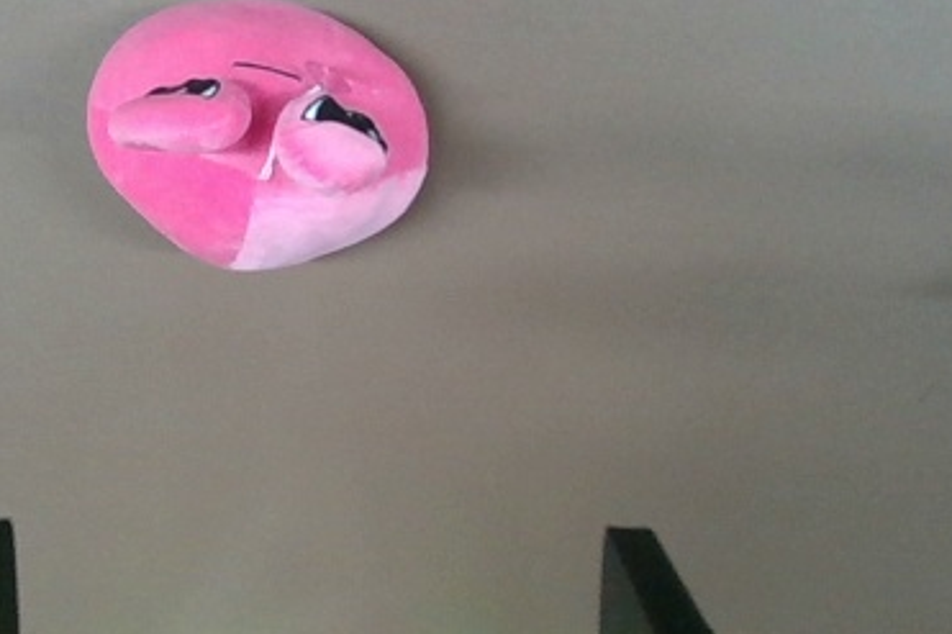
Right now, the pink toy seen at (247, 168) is 323mm from the gripper tips.
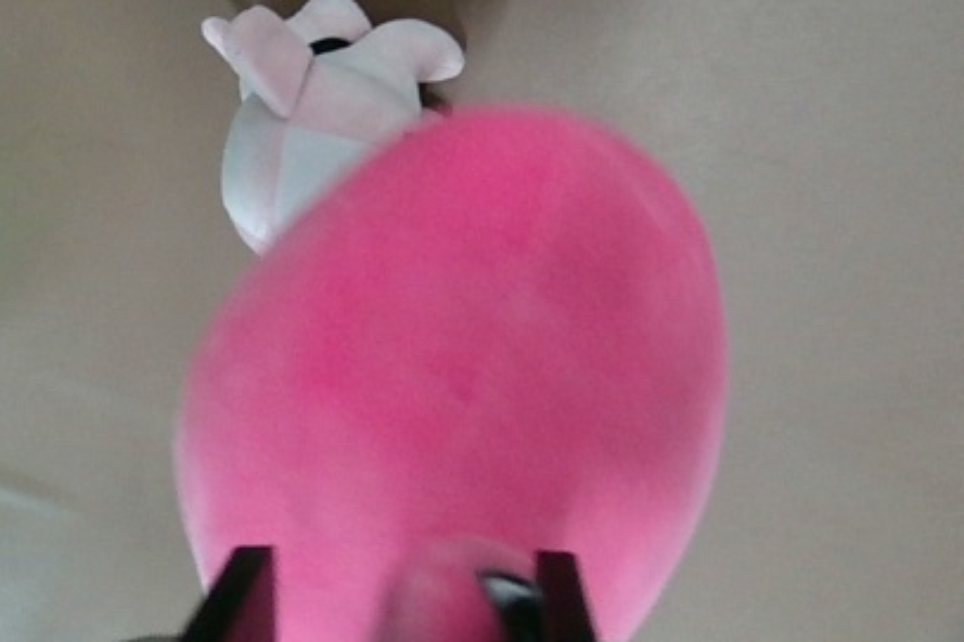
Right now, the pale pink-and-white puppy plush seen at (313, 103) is 280mm from the gripper tips.
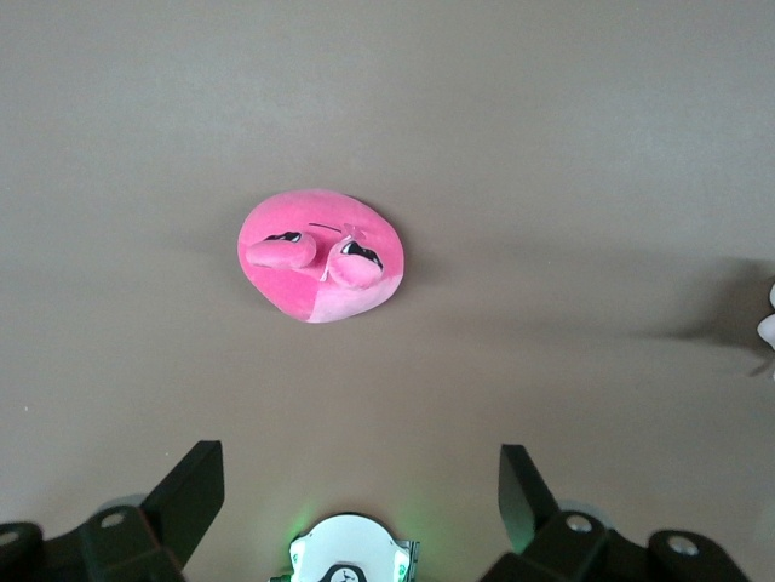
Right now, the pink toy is 308mm from the gripper tips.
